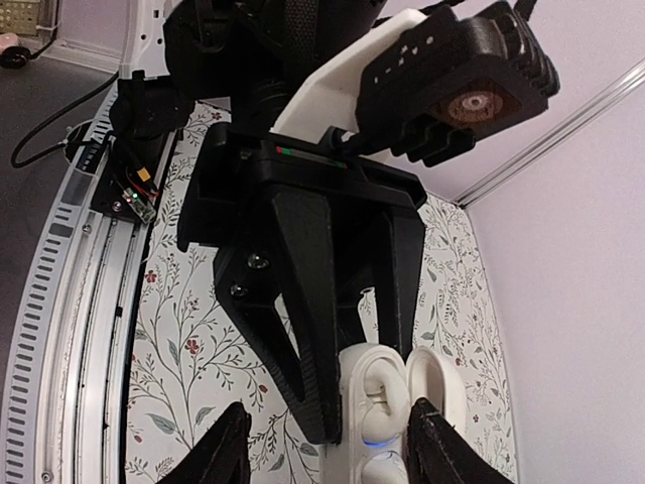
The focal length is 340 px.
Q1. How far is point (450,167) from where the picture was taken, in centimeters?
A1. approximately 79.1 centimeters

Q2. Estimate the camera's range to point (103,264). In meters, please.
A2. approximately 0.332 meters

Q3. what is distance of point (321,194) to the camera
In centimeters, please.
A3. approximately 11.1 centimeters

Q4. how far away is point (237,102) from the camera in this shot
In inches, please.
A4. approximately 6.8 inches

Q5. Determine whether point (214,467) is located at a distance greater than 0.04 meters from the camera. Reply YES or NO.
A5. YES

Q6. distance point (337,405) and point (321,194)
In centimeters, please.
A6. approximately 6.6 centimeters

